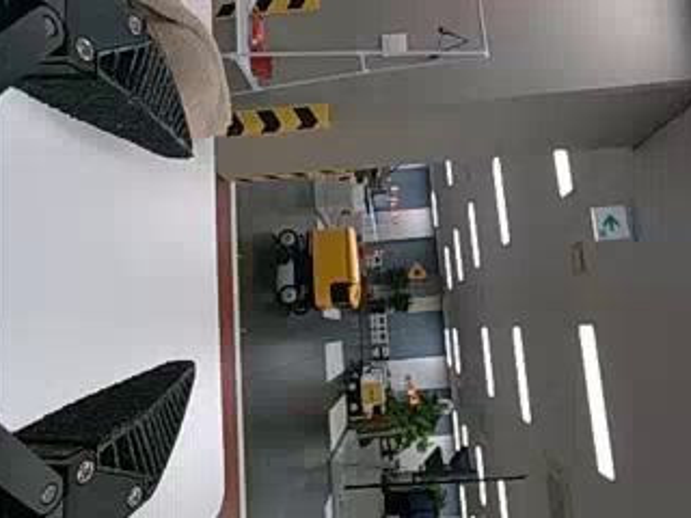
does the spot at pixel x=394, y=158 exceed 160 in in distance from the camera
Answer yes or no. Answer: No
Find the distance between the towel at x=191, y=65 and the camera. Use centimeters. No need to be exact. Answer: Close to 51 cm.
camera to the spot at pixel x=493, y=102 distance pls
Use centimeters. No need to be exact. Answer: 227 cm.
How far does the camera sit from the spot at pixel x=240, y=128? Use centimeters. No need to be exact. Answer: The camera is 242 cm from the spot at pixel x=240, y=128.
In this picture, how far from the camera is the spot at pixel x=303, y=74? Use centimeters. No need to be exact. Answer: Its depth is about 236 cm.
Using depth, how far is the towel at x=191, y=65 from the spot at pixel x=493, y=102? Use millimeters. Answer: It's about 2057 mm.
